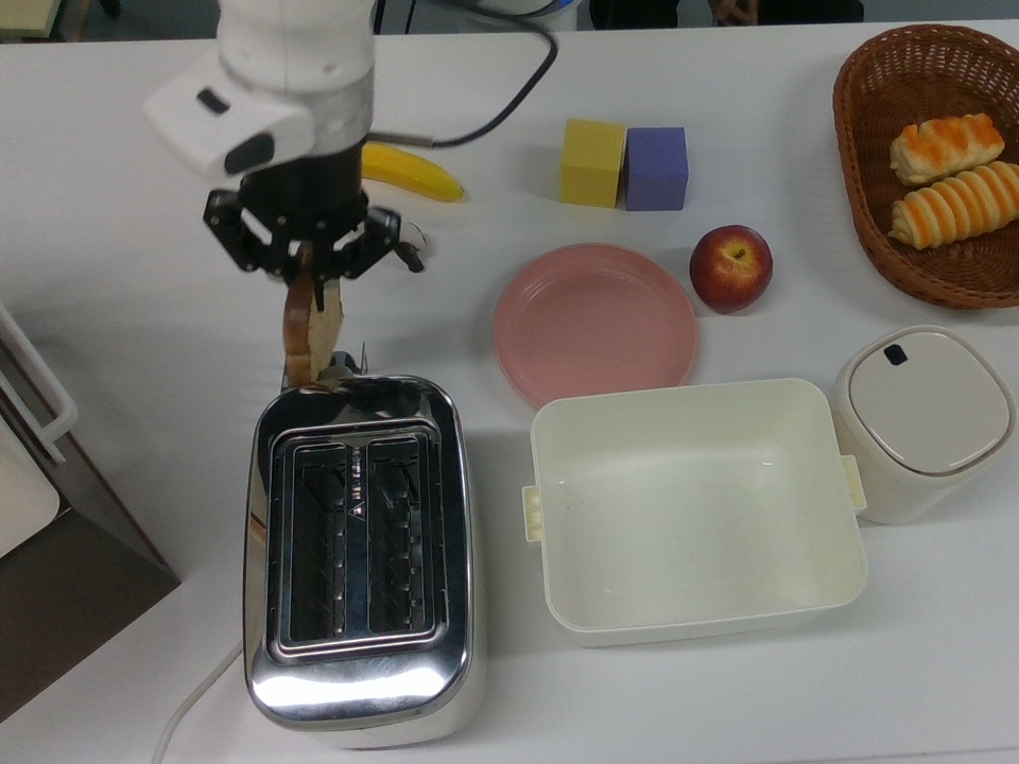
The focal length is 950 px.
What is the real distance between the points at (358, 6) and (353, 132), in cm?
8.5
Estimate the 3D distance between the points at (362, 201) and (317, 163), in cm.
7.9
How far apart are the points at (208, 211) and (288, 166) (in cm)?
9.7
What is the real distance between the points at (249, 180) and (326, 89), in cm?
10.3
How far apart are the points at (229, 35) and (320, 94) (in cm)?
5.5
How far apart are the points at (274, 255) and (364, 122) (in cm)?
14.0
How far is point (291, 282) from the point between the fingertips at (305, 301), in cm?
2.9
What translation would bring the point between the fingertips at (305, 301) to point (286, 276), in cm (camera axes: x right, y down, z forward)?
-0.2, -1.5, -4.1
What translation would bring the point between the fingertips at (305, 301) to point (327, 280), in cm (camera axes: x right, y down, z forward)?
2.7, -1.3, -3.5
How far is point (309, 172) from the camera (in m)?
0.582
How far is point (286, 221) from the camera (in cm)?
63.7
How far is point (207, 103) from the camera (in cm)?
52.8
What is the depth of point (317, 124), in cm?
54.7
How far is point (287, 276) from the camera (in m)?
0.689
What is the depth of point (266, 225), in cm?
64.9
